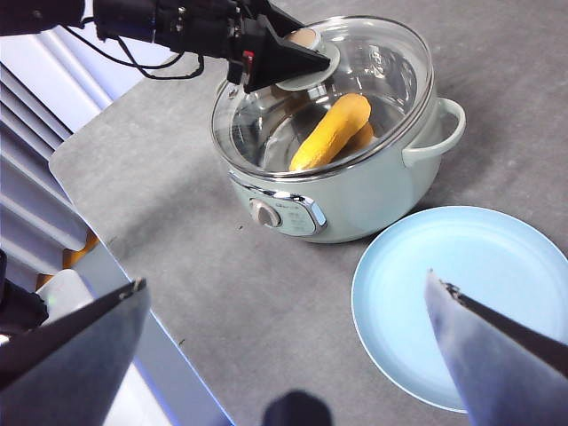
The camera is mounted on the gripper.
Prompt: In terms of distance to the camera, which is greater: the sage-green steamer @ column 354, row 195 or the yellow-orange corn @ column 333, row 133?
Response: The yellow-orange corn.

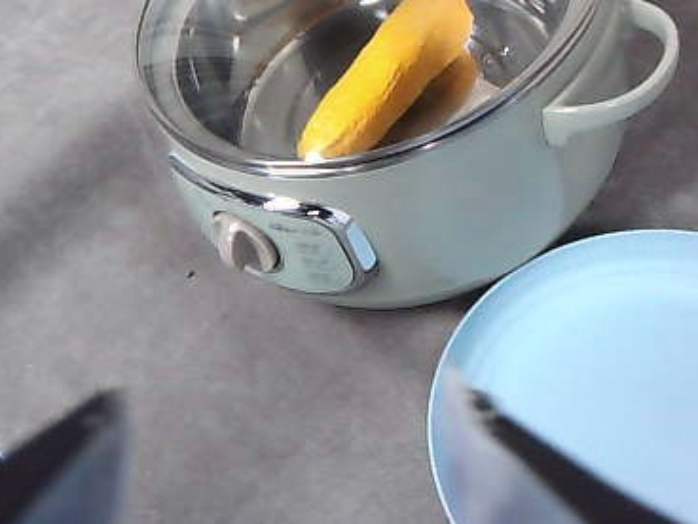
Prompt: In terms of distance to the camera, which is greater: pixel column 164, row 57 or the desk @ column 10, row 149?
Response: The desk @ column 10, row 149.

